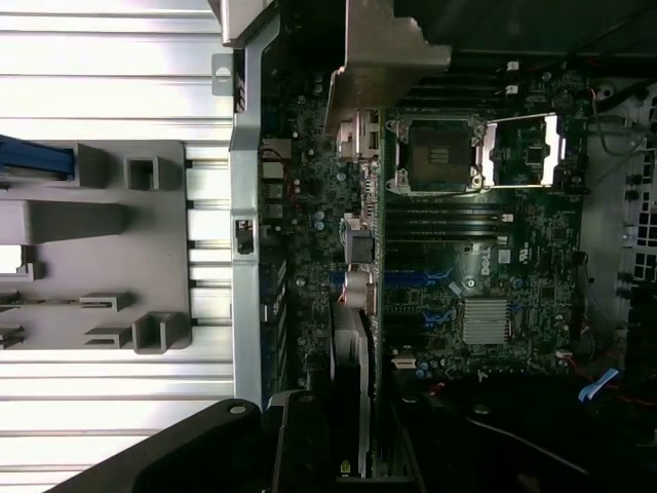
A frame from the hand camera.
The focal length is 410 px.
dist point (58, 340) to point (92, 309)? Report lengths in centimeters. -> 5.0 centimetres
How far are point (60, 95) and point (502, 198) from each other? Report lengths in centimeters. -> 44.1 centimetres
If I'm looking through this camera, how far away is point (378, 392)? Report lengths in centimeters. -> 12.1 centimetres
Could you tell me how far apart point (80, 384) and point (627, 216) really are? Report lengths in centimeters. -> 59.4 centimetres
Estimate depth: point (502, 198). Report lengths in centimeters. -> 38.6 centimetres
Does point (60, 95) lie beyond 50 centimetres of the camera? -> no
